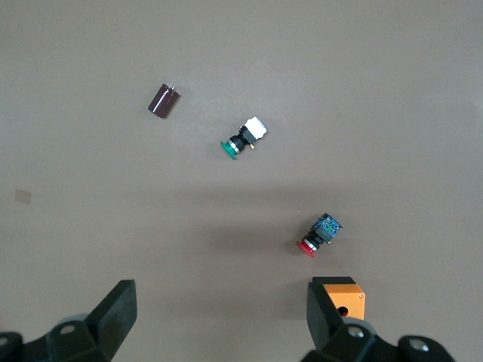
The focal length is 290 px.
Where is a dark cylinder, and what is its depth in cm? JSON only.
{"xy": [163, 100], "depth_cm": 48.7}
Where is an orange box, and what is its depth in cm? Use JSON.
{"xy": [343, 295], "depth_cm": 49.6}
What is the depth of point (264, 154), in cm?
52.6
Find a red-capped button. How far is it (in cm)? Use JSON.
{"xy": [319, 235], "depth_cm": 52.0}
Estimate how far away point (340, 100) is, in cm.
51.2
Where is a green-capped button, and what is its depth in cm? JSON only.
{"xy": [244, 139], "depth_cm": 49.8}
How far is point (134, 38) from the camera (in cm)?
49.8
